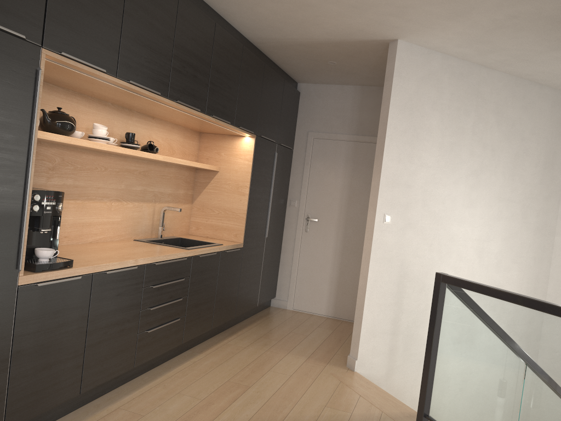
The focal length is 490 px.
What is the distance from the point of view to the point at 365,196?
553 centimetres

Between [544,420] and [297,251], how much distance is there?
366 cm

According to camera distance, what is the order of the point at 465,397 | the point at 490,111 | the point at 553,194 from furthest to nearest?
the point at 553,194
the point at 490,111
the point at 465,397

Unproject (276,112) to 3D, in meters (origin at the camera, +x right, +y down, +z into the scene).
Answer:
(-0.04, -1.03, 5.12)

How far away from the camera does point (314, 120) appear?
5734 millimetres

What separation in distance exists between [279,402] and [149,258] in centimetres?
128

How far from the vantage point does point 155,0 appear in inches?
115

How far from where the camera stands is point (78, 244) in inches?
133

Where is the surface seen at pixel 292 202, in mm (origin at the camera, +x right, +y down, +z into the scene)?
(147, -95, 5806)

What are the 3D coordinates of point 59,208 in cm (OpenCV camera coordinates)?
(-116, -1, 255)

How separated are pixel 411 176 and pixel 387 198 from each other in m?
0.30

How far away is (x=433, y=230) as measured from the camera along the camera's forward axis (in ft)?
13.8

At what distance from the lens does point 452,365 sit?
2857 mm

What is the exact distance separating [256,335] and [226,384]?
123 centimetres

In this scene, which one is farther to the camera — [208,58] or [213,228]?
[213,228]

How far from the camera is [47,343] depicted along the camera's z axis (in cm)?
245

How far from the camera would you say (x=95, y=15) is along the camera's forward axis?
2474mm

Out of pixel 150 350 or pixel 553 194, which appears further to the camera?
pixel 553 194

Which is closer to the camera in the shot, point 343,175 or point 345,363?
point 345,363

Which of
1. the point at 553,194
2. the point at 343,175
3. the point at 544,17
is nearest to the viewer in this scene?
the point at 544,17

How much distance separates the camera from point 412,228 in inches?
161

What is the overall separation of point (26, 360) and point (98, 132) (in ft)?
4.90

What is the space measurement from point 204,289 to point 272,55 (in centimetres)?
235
